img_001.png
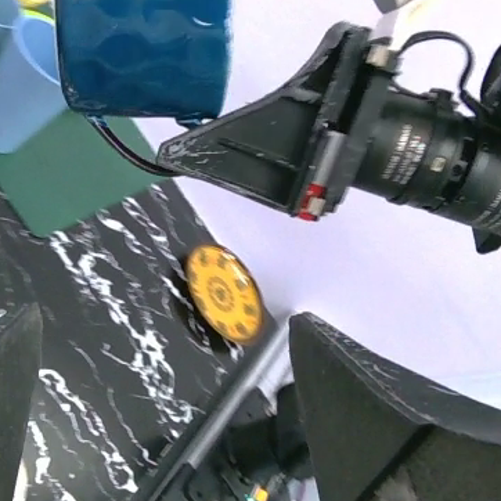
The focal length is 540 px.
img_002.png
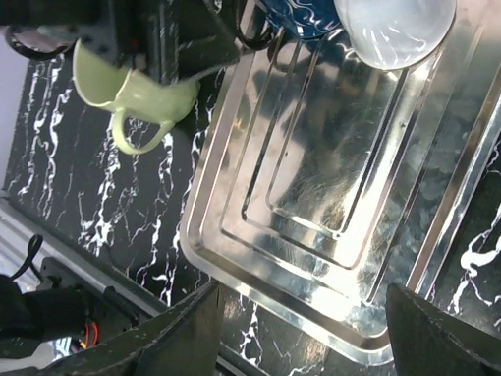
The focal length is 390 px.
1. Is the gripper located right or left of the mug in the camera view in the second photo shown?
Right
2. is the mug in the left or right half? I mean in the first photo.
Left
